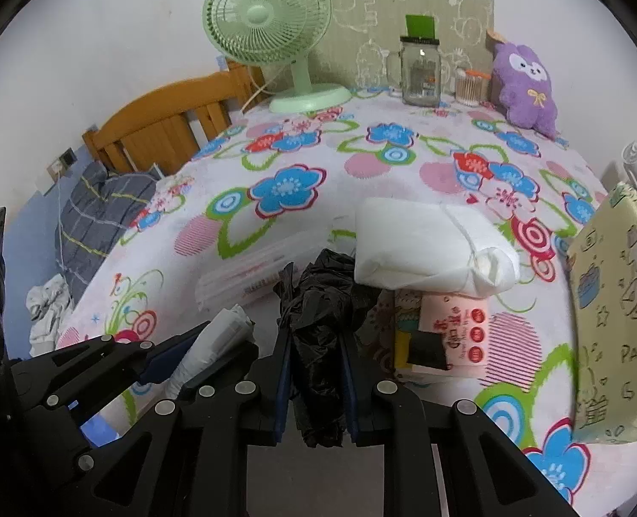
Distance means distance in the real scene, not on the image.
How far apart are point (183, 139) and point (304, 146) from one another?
2.043 feet

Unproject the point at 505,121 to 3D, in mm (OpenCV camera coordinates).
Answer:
(359, -269, 357)

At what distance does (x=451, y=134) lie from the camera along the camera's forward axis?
1.047ft

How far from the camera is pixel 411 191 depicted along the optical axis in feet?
0.792

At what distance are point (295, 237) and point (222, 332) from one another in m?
0.112

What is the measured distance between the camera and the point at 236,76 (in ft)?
1.698

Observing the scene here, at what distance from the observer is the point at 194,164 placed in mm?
370

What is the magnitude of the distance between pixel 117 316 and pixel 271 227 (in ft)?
0.593

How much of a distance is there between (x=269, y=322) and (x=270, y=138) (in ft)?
1.015

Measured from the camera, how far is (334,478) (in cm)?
10.4

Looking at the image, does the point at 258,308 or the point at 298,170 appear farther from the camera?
the point at 298,170

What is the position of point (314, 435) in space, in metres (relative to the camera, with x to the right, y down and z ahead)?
(-0.001, 0.078, 0.098)

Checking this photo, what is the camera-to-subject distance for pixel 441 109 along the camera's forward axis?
0.394 meters

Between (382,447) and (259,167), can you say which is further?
(259,167)

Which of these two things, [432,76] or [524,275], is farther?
[432,76]

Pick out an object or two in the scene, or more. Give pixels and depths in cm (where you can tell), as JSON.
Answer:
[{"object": "white soft pack", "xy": [431, 247], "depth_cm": 11.1}, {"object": "green fan", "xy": [273, 35]}, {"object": "clear plastic box", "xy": [240, 277]}, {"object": "white bag", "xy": [215, 342], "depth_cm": 11.9}, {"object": "crumpled black plastic bag", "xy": [321, 315], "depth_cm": 10.9}]

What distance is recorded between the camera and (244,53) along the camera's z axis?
332 millimetres

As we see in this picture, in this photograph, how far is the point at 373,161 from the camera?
0.284m
